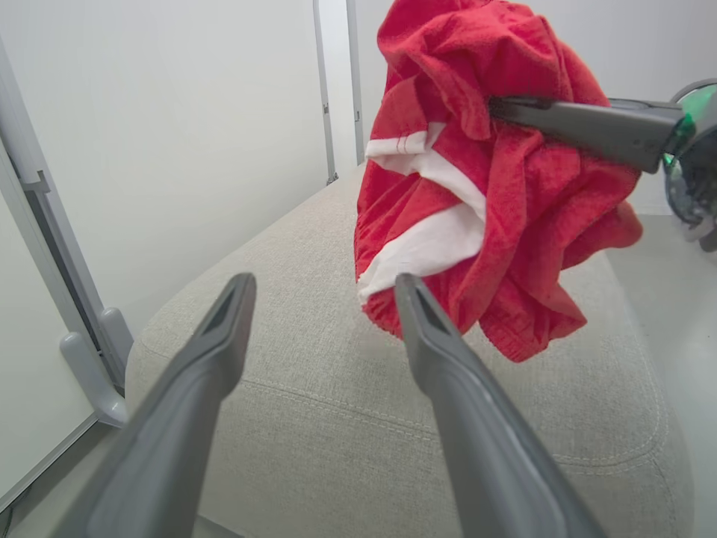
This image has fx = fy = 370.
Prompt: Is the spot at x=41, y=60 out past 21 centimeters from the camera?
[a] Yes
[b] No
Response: a

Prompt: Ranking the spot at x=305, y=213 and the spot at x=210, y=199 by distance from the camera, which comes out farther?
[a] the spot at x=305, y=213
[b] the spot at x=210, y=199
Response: b

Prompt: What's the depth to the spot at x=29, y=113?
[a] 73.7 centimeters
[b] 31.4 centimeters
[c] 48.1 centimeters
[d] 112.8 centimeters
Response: c

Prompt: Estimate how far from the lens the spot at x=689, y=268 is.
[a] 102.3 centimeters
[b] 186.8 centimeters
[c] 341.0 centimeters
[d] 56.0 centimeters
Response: a

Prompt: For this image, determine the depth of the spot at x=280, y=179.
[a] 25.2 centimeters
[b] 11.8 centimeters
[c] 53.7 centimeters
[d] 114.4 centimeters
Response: d

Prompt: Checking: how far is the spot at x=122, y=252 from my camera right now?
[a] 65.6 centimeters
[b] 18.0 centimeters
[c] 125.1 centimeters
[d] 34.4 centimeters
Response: a

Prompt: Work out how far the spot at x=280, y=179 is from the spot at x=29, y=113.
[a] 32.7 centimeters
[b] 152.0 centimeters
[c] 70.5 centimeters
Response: c

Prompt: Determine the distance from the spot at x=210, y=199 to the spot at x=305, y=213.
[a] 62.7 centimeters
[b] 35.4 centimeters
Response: b

